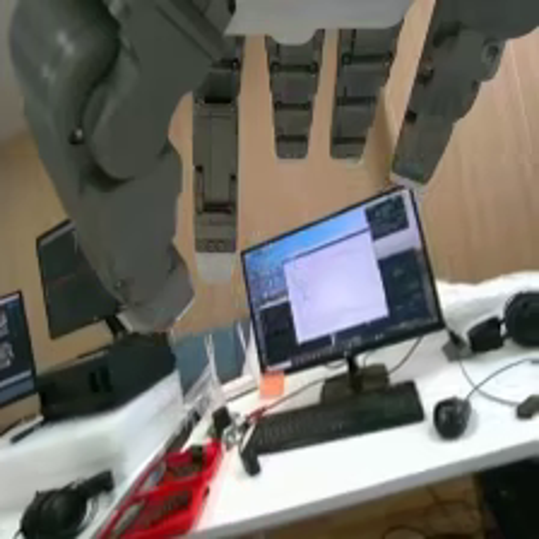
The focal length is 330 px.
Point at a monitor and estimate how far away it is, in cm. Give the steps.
Location: (354, 280)
Edge pixels: (252, 306), (426, 258)
Span in pixels = √((426 − 252)² + (306 − 258)²) = 180 px
Real span ≈ 52.3 cm
Distance from the camera = focal length × real span ÷ span in pixels = 330 × 52.3 ÷ 180 = 95.9 cm
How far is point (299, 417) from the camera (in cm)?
89.3
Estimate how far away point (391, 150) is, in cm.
246.5
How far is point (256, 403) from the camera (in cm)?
115.7
